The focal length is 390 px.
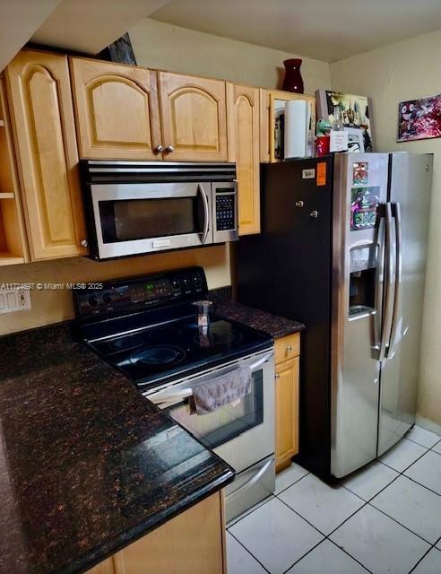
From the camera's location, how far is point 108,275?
1959 millimetres

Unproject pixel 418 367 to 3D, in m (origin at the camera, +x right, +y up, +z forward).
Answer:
(1.23, -0.50, 2.43)

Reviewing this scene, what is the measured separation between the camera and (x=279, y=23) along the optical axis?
197cm

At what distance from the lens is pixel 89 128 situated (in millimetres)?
1472

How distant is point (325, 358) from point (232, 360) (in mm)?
534

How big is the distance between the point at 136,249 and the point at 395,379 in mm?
1609

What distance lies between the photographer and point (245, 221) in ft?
6.72

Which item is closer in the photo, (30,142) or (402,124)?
(30,142)

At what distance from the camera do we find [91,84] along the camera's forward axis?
1451mm

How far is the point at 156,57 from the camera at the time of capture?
76.7 inches

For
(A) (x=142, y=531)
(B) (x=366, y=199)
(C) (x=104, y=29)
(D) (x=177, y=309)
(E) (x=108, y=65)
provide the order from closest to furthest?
1. (A) (x=142, y=531)
2. (C) (x=104, y=29)
3. (E) (x=108, y=65)
4. (B) (x=366, y=199)
5. (D) (x=177, y=309)

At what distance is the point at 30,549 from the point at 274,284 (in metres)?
1.62

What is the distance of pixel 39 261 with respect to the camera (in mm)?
1623

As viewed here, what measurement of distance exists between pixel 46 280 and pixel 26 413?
0.72m

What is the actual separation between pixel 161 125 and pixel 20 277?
900 mm

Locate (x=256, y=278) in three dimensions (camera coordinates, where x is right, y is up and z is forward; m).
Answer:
(0.21, 0.05, 2.27)

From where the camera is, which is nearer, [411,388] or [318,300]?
[318,300]

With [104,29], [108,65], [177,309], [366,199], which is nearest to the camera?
[104,29]

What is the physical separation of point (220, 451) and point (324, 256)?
1007 millimetres

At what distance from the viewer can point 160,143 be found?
165cm

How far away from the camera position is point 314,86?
2590mm

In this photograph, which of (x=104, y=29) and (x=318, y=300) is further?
(x=318, y=300)

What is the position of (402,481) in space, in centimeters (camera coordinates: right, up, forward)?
(97, -104, 210)
